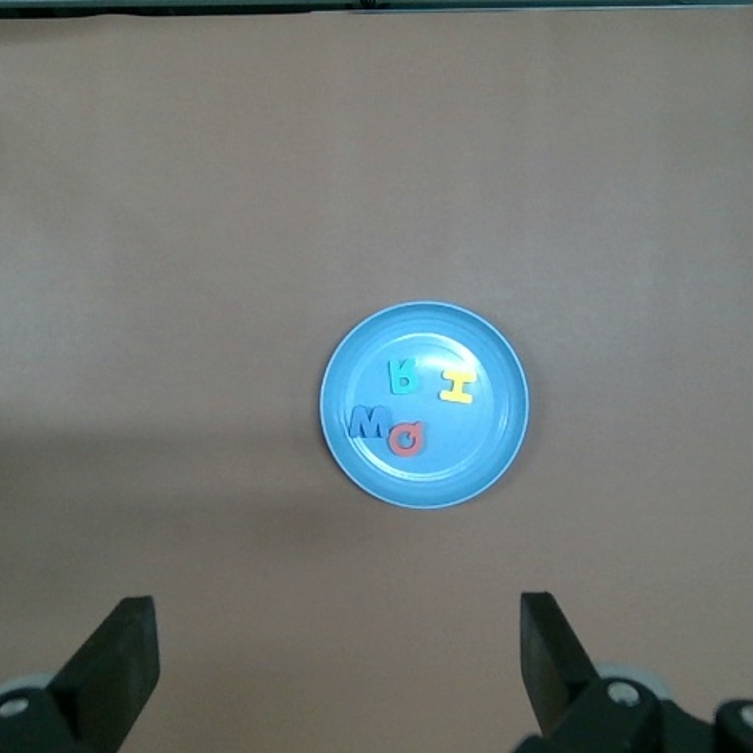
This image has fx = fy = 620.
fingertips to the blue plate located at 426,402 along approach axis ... 44.4 cm
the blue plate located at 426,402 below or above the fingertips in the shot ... above
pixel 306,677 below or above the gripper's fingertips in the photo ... below
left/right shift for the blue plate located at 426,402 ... 5.9 cm right
